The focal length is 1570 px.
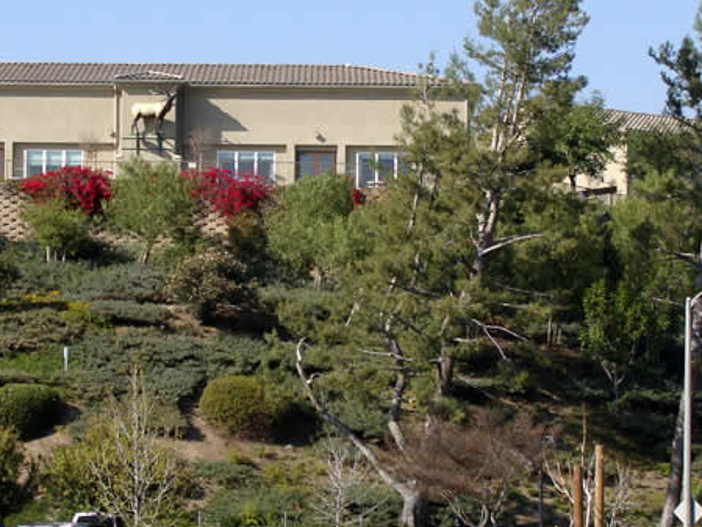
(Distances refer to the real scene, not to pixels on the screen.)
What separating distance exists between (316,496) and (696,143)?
17694mm

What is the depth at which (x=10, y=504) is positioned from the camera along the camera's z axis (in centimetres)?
4429

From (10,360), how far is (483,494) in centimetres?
1980

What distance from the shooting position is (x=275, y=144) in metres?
73.8

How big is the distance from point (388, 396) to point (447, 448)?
739 centimetres

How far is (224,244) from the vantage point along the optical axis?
65813 millimetres

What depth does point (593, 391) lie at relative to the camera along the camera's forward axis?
6053cm

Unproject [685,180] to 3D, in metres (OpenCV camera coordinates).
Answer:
(11.11, -2.75, 53.11)

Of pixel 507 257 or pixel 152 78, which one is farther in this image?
pixel 152 78

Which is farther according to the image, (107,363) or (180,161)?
(180,161)

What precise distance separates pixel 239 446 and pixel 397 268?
27.2ft

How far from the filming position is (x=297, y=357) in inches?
2053

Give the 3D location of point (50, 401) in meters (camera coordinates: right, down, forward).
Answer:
(-9.90, 4.54, 51.41)

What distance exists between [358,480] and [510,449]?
5886mm

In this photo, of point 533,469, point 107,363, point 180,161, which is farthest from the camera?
point 180,161

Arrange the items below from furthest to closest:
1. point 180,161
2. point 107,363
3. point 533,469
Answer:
point 180,161 > point 107,363 > point 533,469

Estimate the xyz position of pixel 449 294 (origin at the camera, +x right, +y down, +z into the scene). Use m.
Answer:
(3.16, 1.01, 50.82)

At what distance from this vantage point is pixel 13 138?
240ft

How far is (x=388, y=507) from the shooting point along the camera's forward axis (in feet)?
164

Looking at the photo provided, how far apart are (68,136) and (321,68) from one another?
13.7m

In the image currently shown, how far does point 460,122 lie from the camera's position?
171 ft

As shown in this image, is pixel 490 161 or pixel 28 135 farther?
pixel 28 135

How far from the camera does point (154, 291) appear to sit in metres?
61.6
